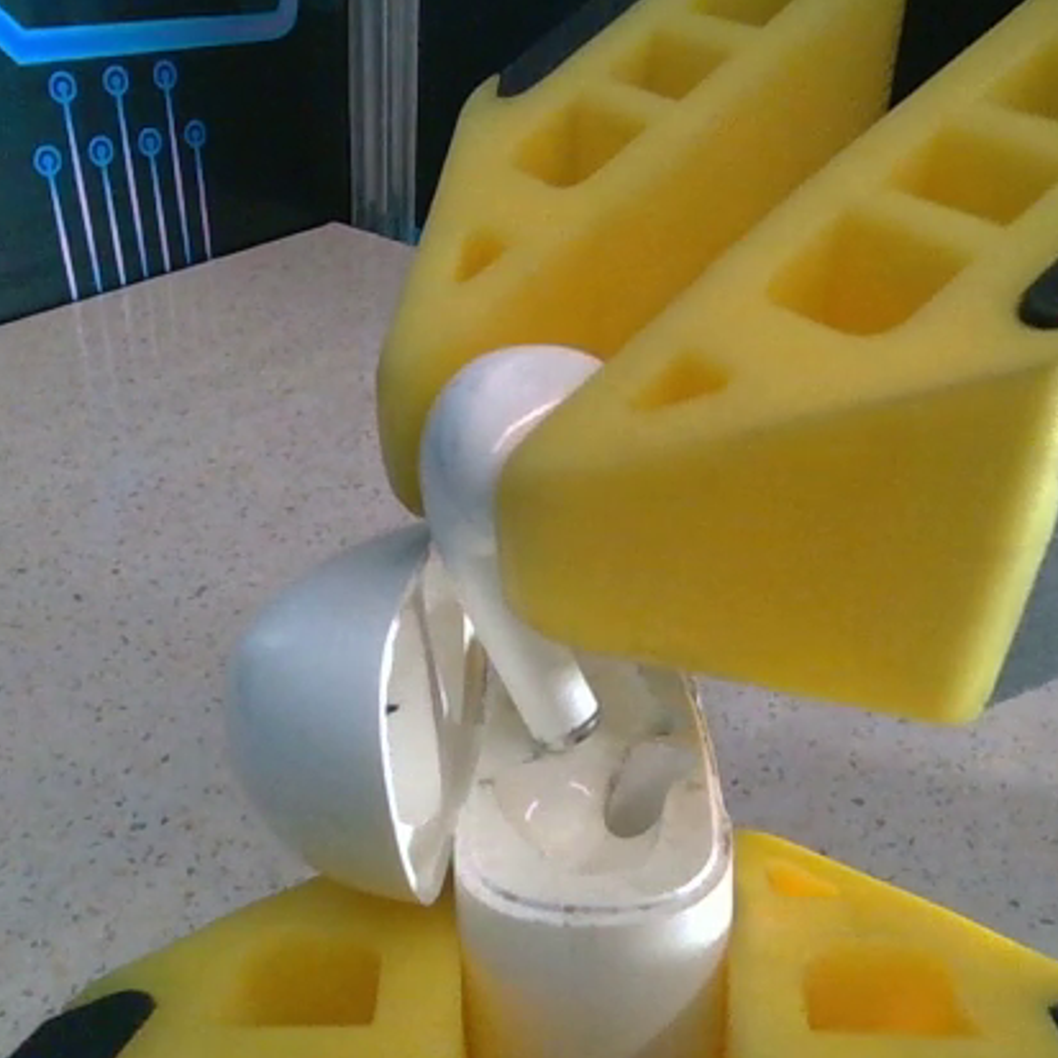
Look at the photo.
<question>If this photo were rotated 180 degrees, which would then sit nearer the top edge, the white earbud seen at (508, 388) or the lid?
A. the white earbud B. the lid</question>
<answer>B</answer>
<question>Where would you grab the lid, its right or left side, to pull it out toward the nearest side edge of the image?
A. left B. right</question>
<answer>A</answer>
<question>Does a band rising from the image's bottom edge touch the lid before it touches the white earbud seen at (508, 388)?
A. no B. yes</question>
<answer>B</answer>
